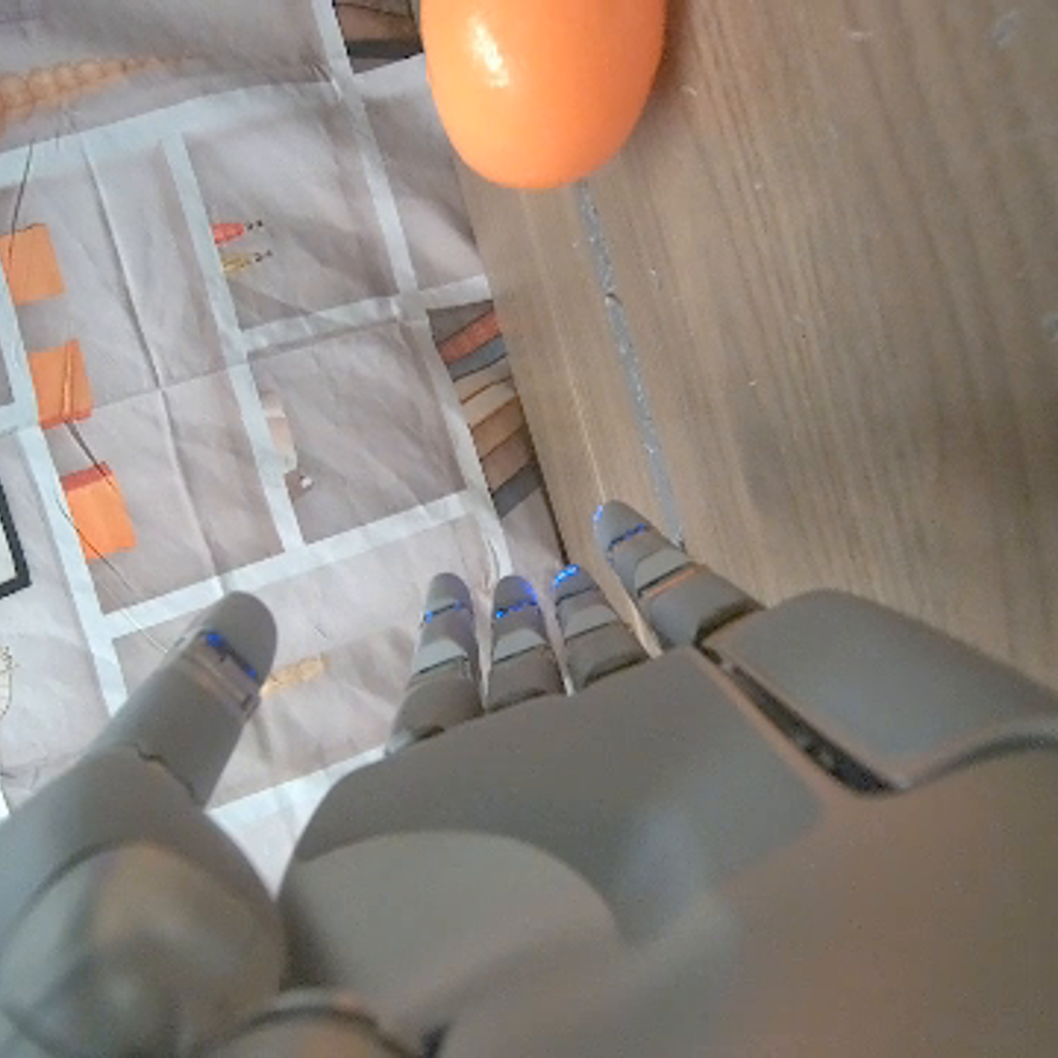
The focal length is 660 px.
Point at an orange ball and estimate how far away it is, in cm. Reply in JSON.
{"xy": [545, 63], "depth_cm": 17.5}
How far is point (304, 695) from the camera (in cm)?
50.5
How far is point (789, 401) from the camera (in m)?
0.19
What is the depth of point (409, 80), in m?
0.55
